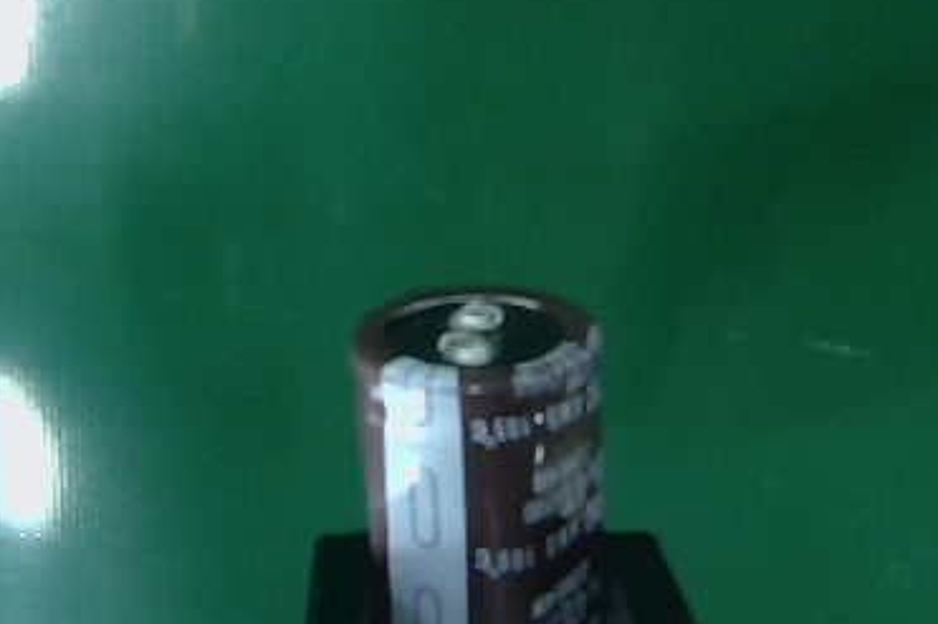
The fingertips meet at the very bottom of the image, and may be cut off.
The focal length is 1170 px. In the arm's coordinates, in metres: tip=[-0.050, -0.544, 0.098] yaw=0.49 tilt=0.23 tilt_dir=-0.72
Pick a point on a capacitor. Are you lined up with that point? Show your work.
Capacitor: at (476, 380)
Where the gripper would land: (481, 608)
Error right in the picture ≈ -0.004 m
Error up in the picture ≈ 0.045 m
Picture right, in the arm's axes = (cos(yaw), sin(yaw)) = (cos(0.49), sin(0.49)) = (0.882, 0.471)
Picture up, in the arm's axes = (-sin(yaw), cos(yaw)) = (-0.471, 0.882)
Move = error right × picture right + error up × picture up = -0.004 × (0.882, 0.471) + 0.045 × (-0.471, 0.882) = (-0.025, 0.038) m
Target = tip + move = (-0.050, -0.544) + (-0.025, 0.038) = (-0.075, -0.506) m
Distance to move = √((-0.025)² + 0.038²) = 0.045 m
Lined up (within 0.02 m)? 0.045 ≥ 0.02, so no
